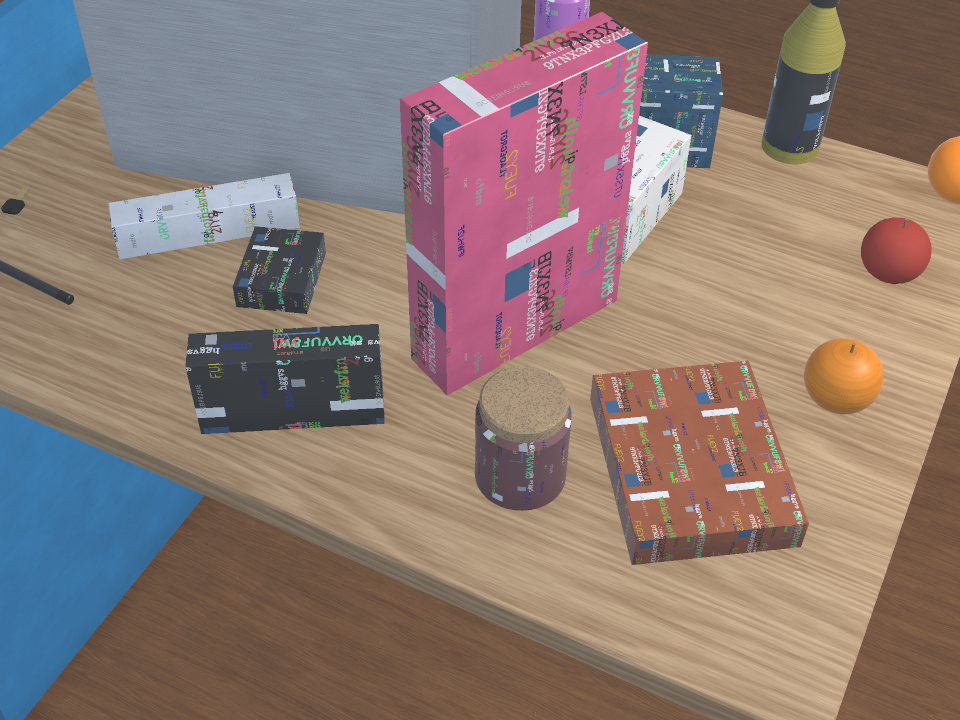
The depth of the jar at (x=522, y=438) is 3.3 ft.
The depth of the spot at (x=270, y=62) is 4.1 ft.
The depth of the box at (x=286, y=378) is 3.6 ft.
The depth of the spot at (x=815, y=158) is 4.6 ft.
The depth of the spot at (x=146, y=141) is 4.4 ft.
